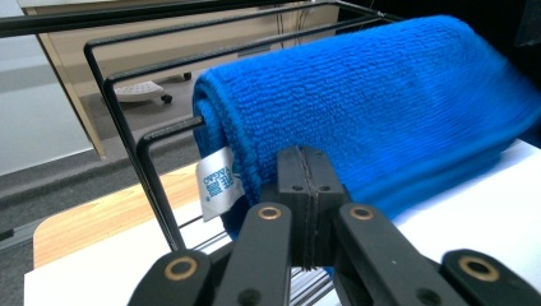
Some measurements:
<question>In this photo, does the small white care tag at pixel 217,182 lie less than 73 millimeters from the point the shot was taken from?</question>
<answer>no</answer>
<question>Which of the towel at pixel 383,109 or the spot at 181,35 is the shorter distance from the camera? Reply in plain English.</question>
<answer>Weighing the towel at pixel 383,109 against the spot at 181,35 for camera distance, the nearer is the towel at pixel 383,109.</answer>
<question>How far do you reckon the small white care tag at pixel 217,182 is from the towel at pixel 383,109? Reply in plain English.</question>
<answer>The small white care tag at pixel 217,182 and the towel at pixel 383,109 are 89 millimeters apart.</answer>
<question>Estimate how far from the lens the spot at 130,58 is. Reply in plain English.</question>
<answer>The camera depth at the spot at 130,58 is 1193 millimeters.</answer>
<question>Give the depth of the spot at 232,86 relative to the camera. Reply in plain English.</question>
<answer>In this image, the depth of the spot at 232,86 is roughly 97 millimeters.</answer>
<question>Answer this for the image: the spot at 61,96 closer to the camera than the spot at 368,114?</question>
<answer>no</answer>
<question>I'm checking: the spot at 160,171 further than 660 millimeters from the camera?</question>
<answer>yes</answer>
